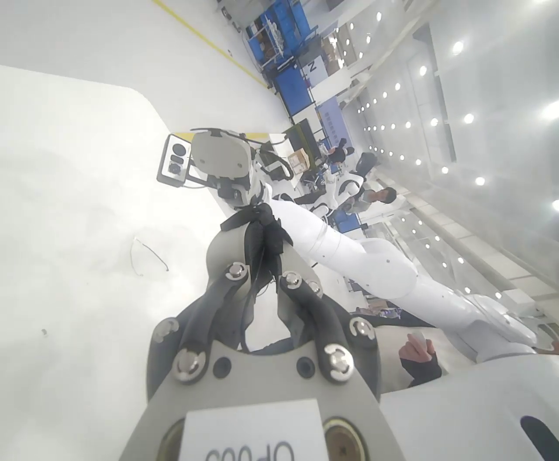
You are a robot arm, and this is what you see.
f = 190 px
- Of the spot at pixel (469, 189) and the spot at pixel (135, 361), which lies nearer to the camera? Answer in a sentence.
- The nearer one is the spot at pixel (135, 361).
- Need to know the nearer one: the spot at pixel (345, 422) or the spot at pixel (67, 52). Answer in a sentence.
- The spot at pixel (345, 422) is in front.
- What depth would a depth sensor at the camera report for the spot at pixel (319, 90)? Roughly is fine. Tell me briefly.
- 573 cm from the camera.
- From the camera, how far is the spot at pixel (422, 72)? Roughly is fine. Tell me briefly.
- About 502 cm from the camera.
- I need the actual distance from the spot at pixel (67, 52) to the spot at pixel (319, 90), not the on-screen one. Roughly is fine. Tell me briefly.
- Just about 613 cm.
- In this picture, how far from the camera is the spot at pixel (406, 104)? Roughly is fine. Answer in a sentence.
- It's roughly 572 cm from the lens.
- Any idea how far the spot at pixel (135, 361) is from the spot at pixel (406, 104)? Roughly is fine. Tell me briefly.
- Best guess: 788 cm.
